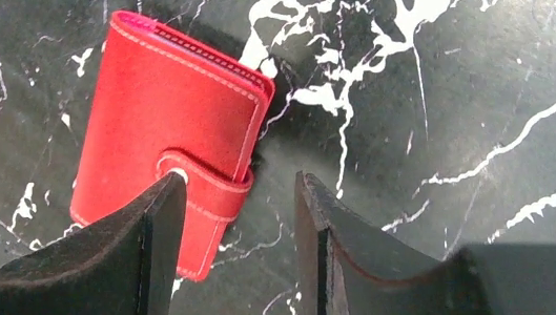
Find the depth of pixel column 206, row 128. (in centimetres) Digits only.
18.0

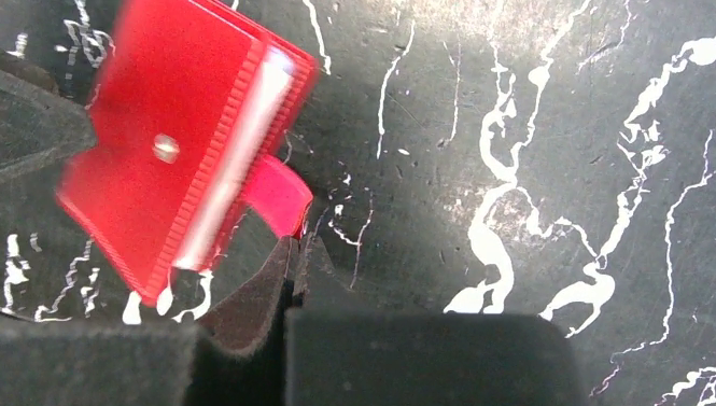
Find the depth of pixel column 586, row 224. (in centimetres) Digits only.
19.4

